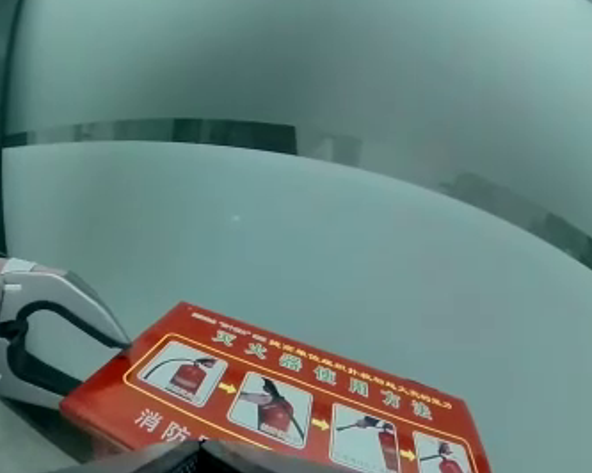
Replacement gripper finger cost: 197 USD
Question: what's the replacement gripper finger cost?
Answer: 197 USD

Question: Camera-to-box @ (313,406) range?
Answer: It's about 18.5cm away.

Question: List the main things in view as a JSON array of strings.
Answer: ["red fire extinguisher box", "grey gripper finger", "frosted glass panel"]

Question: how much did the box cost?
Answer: I can't tell its cost from the photo.

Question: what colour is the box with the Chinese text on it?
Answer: Red

